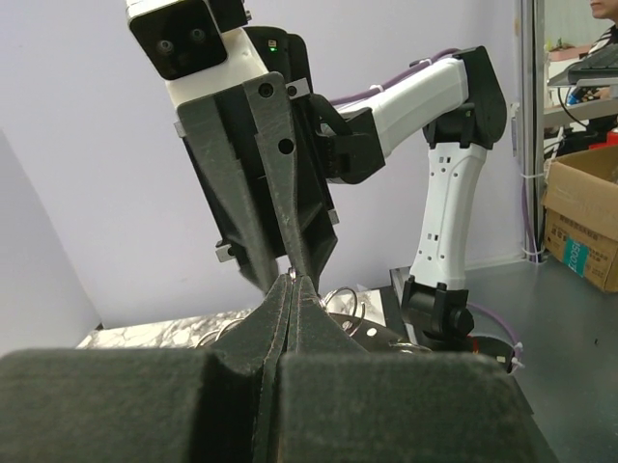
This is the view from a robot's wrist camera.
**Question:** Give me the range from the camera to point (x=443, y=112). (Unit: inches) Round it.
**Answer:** Around 17 inches

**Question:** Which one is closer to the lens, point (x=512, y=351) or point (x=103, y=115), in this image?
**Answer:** Point (x=512, y=351)

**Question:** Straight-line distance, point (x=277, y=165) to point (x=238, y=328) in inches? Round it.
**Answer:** Around 4 inches

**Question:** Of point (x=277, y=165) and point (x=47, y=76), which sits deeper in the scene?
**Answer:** Point (x=47, y=76)

